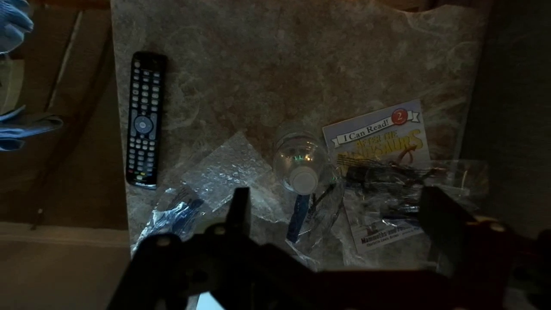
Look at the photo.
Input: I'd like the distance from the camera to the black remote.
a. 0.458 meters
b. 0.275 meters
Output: a.
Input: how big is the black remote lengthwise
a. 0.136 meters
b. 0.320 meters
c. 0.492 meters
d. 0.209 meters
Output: d.
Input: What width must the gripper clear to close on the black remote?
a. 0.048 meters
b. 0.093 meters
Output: a.
